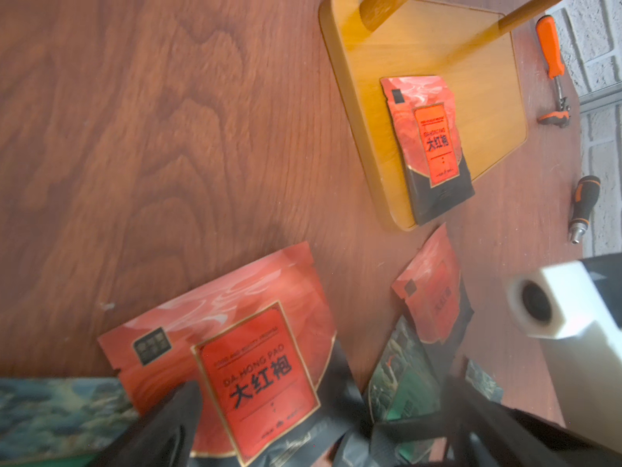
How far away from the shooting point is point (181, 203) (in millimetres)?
105

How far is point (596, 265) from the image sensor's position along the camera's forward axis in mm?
121

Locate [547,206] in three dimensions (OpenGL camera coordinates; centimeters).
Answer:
(37.0, 3.9, -38.9)

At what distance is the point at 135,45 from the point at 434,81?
183 millimetres

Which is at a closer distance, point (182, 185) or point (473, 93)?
point (182, 185)

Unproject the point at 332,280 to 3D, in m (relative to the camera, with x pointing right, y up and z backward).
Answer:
(0.012, -0.024, -0.143)

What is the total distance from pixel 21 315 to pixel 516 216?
40.9cm

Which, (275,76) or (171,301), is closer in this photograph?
(171,301)

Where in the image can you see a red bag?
[254, 364]

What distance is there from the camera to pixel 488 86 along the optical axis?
0.843 feet

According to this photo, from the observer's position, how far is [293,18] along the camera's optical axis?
0.458 ft

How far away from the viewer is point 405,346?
170 mm

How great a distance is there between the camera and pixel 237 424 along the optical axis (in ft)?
0.342

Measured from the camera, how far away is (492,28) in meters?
0.270

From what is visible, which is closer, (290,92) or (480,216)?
(290,92)

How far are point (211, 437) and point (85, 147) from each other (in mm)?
106

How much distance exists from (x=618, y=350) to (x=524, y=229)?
0.883 feet

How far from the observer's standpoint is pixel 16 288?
0.079 metres
